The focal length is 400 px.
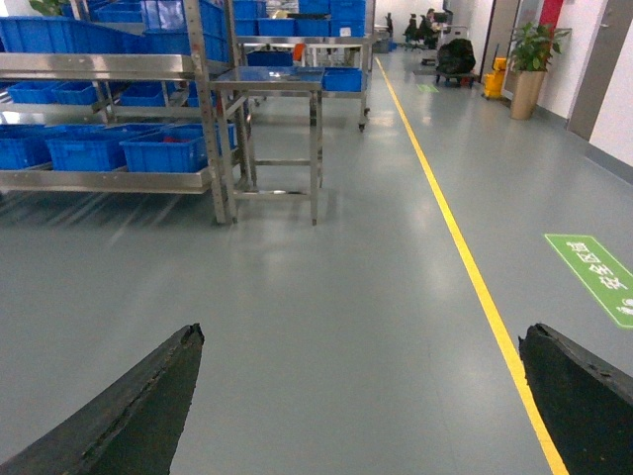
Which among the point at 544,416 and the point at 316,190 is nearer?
the point at 544,416

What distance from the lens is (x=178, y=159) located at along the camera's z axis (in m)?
1.975

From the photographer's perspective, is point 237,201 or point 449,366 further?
point 237,201

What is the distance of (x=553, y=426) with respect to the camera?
8.9 centimetres

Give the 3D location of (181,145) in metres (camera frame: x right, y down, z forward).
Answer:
(-0.692, -0.495, 1.939)

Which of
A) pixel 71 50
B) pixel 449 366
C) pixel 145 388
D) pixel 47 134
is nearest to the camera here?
pixel 145 388

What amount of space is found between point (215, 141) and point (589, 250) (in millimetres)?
2027

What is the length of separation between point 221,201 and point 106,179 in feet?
1.894

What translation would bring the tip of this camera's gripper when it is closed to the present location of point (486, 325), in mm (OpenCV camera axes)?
(634, 286, 1458)

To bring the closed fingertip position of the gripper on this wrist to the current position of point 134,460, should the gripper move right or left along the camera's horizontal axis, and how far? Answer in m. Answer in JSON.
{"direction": "left", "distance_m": 0.043}

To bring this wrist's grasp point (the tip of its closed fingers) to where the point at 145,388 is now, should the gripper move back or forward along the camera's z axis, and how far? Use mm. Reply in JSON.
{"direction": "back", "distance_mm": 27}

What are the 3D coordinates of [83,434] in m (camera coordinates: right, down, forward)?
(-0.039, 0.030, 0.064)

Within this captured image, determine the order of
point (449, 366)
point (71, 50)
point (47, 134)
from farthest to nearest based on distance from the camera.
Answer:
point (47, 134) → point (71, 50) → point (449, 366)

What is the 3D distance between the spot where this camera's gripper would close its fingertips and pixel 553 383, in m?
0.045

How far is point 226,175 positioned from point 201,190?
0.187 meters

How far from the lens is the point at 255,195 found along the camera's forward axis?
2.211 metres

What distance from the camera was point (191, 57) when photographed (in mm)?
1813

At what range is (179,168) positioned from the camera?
6.552 feet

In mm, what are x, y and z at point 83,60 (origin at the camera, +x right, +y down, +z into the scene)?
(-1043, -813, 1721)

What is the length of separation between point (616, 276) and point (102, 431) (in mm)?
2290

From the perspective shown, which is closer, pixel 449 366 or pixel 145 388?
pixel 145 388

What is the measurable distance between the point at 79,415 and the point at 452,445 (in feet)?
4.120

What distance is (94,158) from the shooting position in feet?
6.671

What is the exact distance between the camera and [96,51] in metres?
1.931

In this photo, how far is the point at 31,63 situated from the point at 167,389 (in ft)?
7.330

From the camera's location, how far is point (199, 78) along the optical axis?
1.852 meters

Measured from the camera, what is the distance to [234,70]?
2302mm
